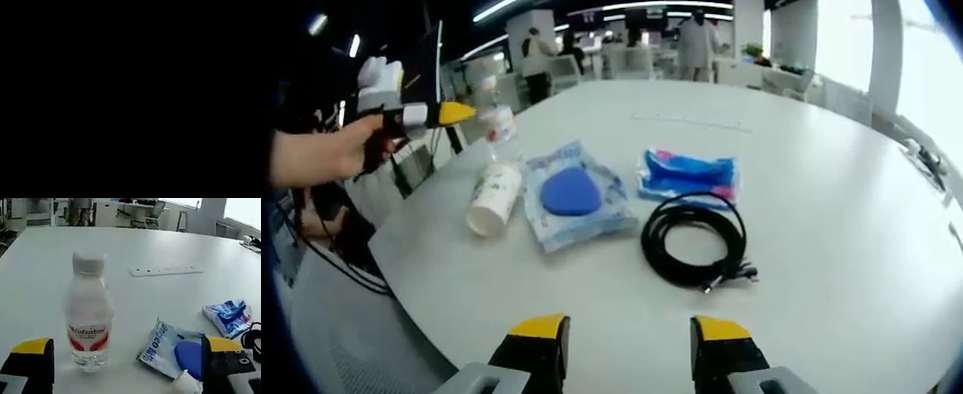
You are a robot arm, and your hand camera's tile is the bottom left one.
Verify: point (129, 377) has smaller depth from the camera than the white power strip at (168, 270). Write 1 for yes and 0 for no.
1
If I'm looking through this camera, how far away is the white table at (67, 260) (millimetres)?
518 millimetres
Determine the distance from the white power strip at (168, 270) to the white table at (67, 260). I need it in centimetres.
34.3 centimetres
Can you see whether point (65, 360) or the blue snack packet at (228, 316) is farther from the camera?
the blue snack packet at (228, 316)
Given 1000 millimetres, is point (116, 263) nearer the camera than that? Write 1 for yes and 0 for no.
1
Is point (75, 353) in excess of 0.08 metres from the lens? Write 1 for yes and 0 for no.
1
